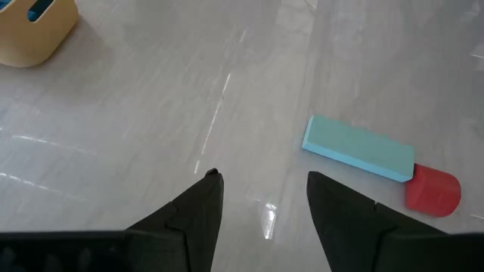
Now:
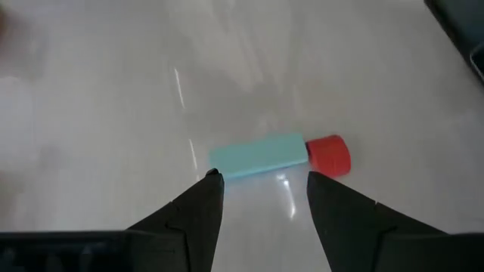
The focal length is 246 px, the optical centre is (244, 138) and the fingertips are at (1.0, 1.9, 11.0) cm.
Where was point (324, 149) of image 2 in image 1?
[434, 181]
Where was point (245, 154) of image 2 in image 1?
[346, 138]
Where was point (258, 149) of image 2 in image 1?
[362, 141]
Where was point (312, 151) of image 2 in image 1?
[419, 175]
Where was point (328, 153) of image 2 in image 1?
[436, 187]
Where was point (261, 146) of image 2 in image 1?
[366, 140]
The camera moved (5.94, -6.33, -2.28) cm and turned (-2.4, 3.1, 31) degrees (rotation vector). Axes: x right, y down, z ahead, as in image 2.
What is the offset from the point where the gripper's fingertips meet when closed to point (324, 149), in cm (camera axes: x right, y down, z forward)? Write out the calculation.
Match in image 1: (434, 181)
Lens distortion: small
Without the rotation = (434, 181) rotated by (2.4, -3.1, -31) degrees = (407, 73)
Disparity in x = 407 − 324 = 83 px
Pixels from centre = 407 − 244 = 163 px
Depth = (focal length × move right − pixels from centre × move ahead) / disparity = (246 × 5.94 − 163 × (-2.28)) / 83 = (1461.24 − (-371.64)) / 83 = 1832.88 / 83 = 22.1 cm
Right of the camera = (x − centre x) × depth / focal length = (324 − 244) × 22.1 / 246 = 7.2 cm
Down from the camera = (y − centre y) × depth / focal length = (149 − 138) × 22.1 / 246 = 1.0 cm
Offset = (right, down, depth) − fingertips = (7.2, 1.0, 22.1) − (1.0, 1.9, 11.0) = (6.2, -0.9, 11.1) cm
Is that point where the fingertips would close? no
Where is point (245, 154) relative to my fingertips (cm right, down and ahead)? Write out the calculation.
Match in image 1: (346, 138)
Lens distortion: small
Without the rotation = (346, 138) rotated by (2.4, -3.1, -31) degrees = (315, 80)
Disparity in y = 80 − 154 = -74 px
Pixels from centre = 80 − 138 = -58 px
Depth = (focal length × move down − pixels from centre × move ahead) / disparity = (246 × (-6.33) − (-58) × (-2.28)) / (-74) = (-1557.18 − 132.24) / (-74) = -1689.42 / (-74) = 22.8 cm
Right of the camera = (x − centre x) × depth / focal length = (245 − 244) × 22.8 / 246 = 0.1 cm
Down from the camera = (y − centre y) × depth / focal length = (154 − 138) × 22.8 / 246 = 1.5 cm
Offset = (right, down, depth) − fingertips = (0.1, 1.5, 22.8) − (1.0, 1.9, 11.0) = (-0.9, -0.4, 11.8) cm
Is that point where the fingertips would close? no
